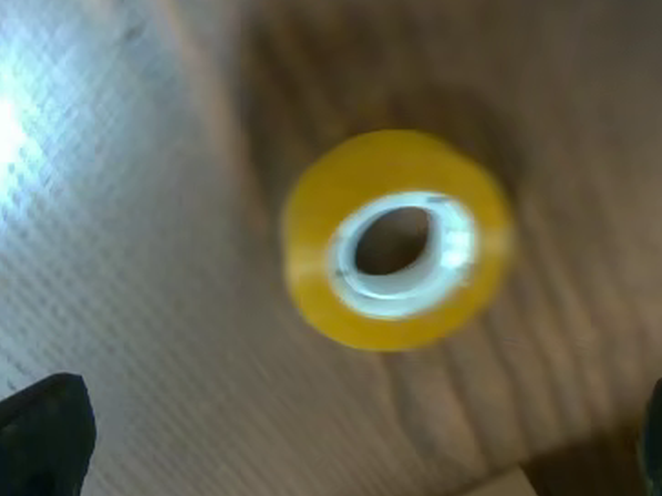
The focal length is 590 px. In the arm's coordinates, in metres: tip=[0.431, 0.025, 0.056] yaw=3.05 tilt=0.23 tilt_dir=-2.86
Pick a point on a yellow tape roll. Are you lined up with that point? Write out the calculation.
Yellow tape roll: pixel (396, 170)
Going straight down, the gripper lands at: (313, 272)
Error right in the image ≈ 0.020 m
Error up in the image ≈ 0.023 m
Image right, in the arm's axes = (cos(yaw), sin(yaw)) = (cos(3.05), sin(3.05)) = (-0.996, 0.091)
Image up, in the arm's axes = (-sin(yaw), cos(yaw)) = (-0.091, -0.996)
Move = error right × image right + error up × image up = 0.020 × (-0.996, 0.091) + 0.023 × (-0.091, -0.996) = (-0.022, -0.021) m
Goal = tip + move = (0.431, 0.025) + (-0.022, -0.021) = (0.409, 0.004) m
Length of the move = √((-0.022)² + (-0.021)²) = 0.030 m
Lined up (within 0.02 m)? 0.030 ≥ 0.02, so no
